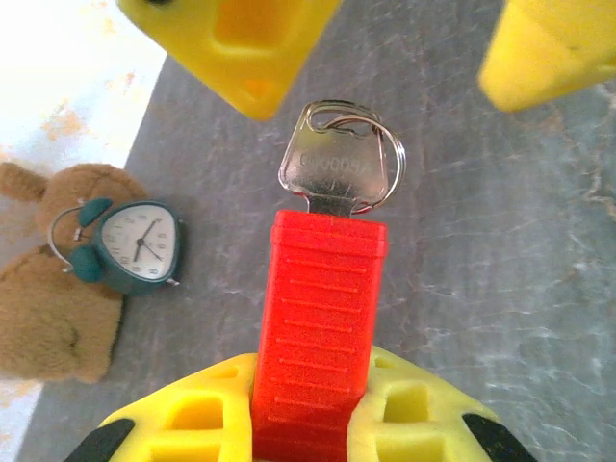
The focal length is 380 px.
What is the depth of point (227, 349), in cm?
31.1
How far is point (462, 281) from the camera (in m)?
0.207
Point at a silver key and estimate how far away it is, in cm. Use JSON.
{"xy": [332, 166], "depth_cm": 7.9}
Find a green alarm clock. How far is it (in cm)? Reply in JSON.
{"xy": [131, 252], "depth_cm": 35.4}
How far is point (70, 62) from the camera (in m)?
0.492
